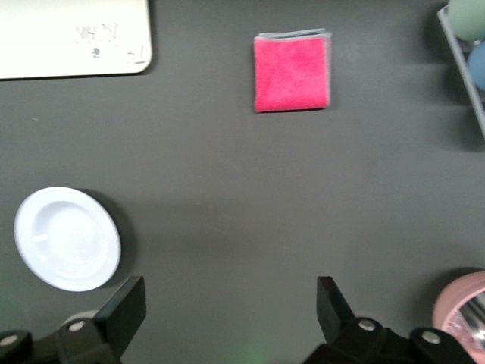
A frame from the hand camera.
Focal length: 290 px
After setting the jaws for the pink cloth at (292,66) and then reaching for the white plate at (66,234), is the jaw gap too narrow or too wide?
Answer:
too narrow
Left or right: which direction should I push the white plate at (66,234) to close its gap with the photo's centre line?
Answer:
right
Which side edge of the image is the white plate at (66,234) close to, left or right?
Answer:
left
